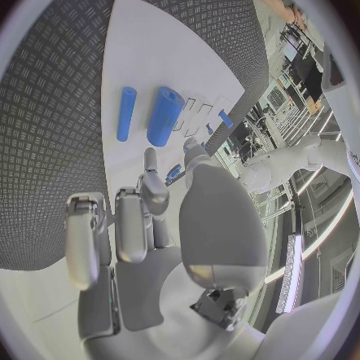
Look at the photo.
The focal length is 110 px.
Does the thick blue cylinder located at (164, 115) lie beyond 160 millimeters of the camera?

No

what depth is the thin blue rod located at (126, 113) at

About 94 millimeters

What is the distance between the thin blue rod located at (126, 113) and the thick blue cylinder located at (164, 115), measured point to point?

About 46 millimeters

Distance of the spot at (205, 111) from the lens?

About 193 millimeters

